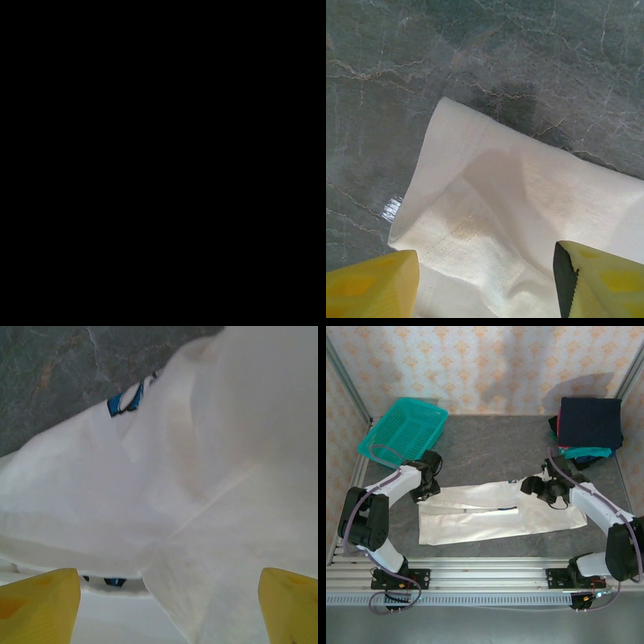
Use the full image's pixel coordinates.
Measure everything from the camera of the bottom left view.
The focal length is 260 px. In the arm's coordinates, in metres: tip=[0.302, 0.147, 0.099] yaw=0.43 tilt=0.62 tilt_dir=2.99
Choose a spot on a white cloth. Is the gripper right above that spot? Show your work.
White cloth: at (252, 458)
Where the gripper would land: (235, 524)
Error right in the picture ≈ 0.009 m
Error up in the picture ≈ 0.042 m
Picture right, in the arm's axes = (cos(yaw), sin(yaw)) = (cos(0.43), sin(0.43)) = (0.909, 0.417)
Picture up, in the arm's axes = (-sin(yaw), cos(yaw)) = (-0.417, 0.909)
Move = error right × picture right + error up × picture up = 0.009 × (0.909, 0.417) + 0.042 × (-0.417, 0.909) = (-0.009, 0.042) m
Goal = tip + move = (0.302, 0.147) + (-0.009, 0.042) = (0.293, 0.189) m
Length of the move = √((-0.009)² + 0.042²) = 0.043 m
Lined up (within 0.02 m)? 0.043 ≥ 0.02, so no
